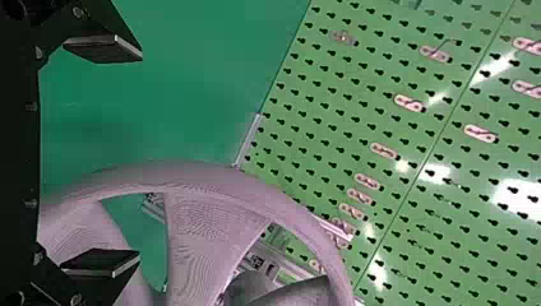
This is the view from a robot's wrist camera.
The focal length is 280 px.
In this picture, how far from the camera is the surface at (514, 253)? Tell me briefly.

726mm or so.

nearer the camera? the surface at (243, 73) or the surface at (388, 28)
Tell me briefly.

The surface at (243, 73) is in front.

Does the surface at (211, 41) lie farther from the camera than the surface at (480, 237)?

No

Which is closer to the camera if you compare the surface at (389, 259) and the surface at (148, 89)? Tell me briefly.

The surface at (148, 89), by the look of it.

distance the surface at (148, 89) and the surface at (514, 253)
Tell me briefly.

Roughly 958mm.

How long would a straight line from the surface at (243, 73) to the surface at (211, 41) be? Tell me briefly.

Roughly 170mm in a straight line.

